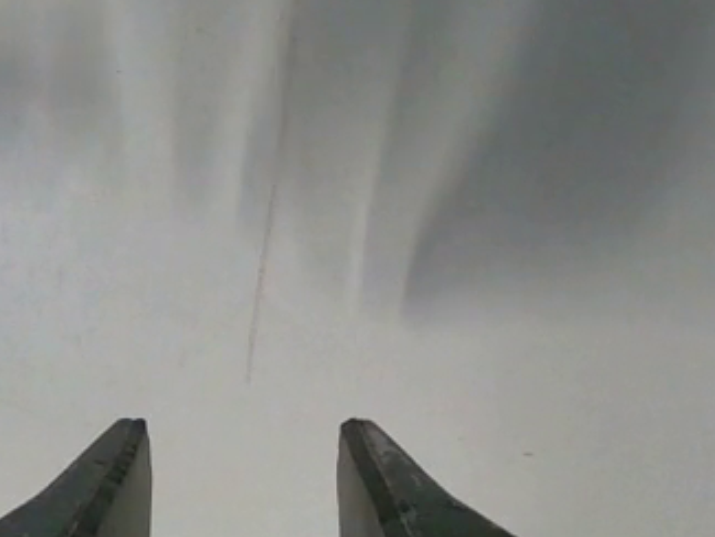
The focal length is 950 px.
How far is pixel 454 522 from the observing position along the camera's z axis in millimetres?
100

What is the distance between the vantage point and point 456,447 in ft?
0.543

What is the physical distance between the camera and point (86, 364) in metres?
0.185

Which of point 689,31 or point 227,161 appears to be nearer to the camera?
point 689,31

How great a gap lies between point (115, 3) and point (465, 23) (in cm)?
5.8

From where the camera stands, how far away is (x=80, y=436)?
0.632ft

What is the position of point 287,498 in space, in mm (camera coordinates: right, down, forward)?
(-14, 45, 181)

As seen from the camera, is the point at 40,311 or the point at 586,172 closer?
the point at 586,172

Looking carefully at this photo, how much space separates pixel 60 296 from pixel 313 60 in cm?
7.1

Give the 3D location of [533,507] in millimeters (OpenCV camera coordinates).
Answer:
(30, 41, 165)

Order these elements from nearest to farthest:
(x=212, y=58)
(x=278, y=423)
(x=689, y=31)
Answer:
1. (x=689, y=31)
2. (x=212, y=58)
3. (x=278, y=423)

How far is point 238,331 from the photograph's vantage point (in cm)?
17.1

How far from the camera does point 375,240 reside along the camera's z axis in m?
0.157

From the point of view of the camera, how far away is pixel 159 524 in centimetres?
19.4

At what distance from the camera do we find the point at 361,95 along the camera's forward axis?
5.86 inches

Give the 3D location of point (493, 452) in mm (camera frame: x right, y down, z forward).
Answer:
(23, 32, 164)

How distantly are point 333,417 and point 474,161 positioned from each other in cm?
5.4

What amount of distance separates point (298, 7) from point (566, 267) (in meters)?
0.057

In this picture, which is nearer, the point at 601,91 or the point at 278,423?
the point at 601,91

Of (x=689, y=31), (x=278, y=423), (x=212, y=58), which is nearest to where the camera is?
(x=689, y=31)

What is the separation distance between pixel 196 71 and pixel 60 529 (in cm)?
8.6

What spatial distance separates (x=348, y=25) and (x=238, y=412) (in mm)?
74

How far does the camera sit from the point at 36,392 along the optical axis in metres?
0.192
